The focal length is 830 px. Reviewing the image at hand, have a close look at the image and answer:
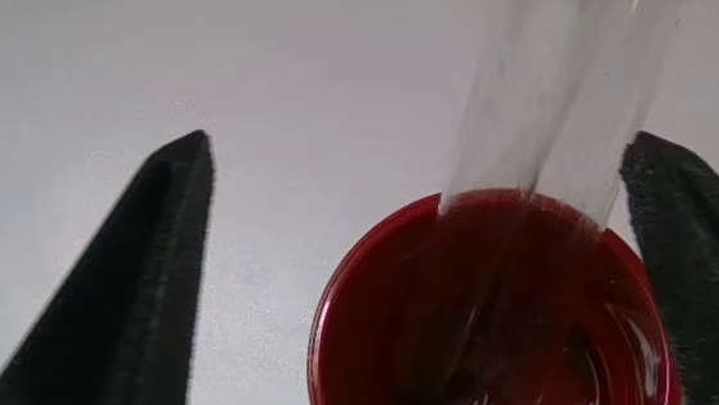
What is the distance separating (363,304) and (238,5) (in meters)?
0.174

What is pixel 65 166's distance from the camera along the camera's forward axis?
327 millimetres

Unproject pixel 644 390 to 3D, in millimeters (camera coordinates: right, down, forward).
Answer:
(63, 41, 184)

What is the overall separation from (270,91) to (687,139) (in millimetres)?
154

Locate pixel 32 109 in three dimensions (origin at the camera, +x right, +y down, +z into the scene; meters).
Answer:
(-0.135, -0.039, 0.338)

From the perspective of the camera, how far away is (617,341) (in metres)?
0.200

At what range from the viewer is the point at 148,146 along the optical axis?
0.323 meters

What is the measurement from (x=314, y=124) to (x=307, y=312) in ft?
0.235

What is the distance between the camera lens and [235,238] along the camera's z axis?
0.304 metres

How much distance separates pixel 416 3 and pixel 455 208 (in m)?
0.143

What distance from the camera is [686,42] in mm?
296

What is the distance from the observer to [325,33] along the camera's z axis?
0.324 metres

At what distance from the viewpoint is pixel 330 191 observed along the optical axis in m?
0.304

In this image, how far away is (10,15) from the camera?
355mm

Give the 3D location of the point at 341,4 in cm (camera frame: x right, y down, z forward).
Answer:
(-0.7, -7.9, 32.7)

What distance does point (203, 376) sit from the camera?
0.290 m
